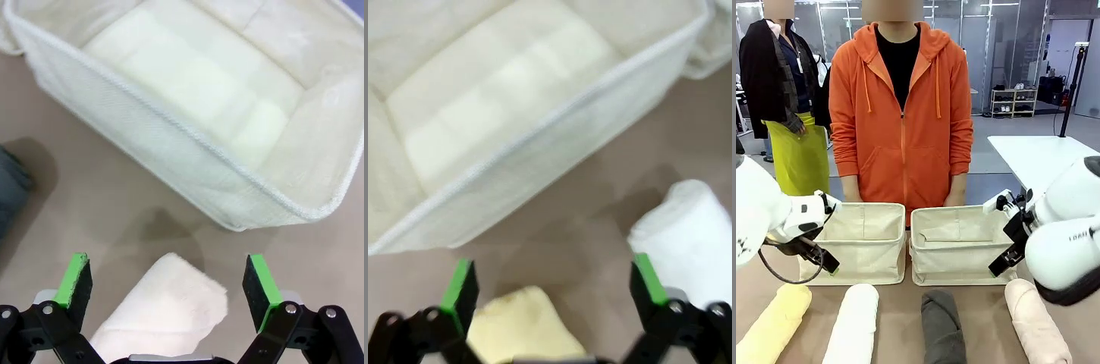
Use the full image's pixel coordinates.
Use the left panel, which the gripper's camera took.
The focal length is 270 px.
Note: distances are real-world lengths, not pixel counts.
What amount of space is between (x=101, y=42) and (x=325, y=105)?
24.4 cm

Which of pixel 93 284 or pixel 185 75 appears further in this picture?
pixel 185 75

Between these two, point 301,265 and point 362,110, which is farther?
point 301,265

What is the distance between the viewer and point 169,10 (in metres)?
0.289

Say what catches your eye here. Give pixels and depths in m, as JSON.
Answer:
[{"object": "pink roll", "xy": [167, 304], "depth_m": 0.187}]

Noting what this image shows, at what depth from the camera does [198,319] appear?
18.9 centimetres

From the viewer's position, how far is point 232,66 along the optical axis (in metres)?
0.293

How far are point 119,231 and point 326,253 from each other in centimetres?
23.6

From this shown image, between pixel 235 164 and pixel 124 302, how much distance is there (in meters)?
0.136

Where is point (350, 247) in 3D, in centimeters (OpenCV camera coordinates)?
(21.4, 8.1, 29.6)

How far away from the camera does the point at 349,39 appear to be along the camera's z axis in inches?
8.50

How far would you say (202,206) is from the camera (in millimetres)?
264

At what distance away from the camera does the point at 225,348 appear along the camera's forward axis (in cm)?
25.7

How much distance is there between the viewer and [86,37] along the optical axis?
0.261m

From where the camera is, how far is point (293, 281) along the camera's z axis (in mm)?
278

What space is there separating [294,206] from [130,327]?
0.145m

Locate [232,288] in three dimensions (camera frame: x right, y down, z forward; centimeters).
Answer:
(5.2, 10.9, 26.5)

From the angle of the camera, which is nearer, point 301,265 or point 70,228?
point 70,228
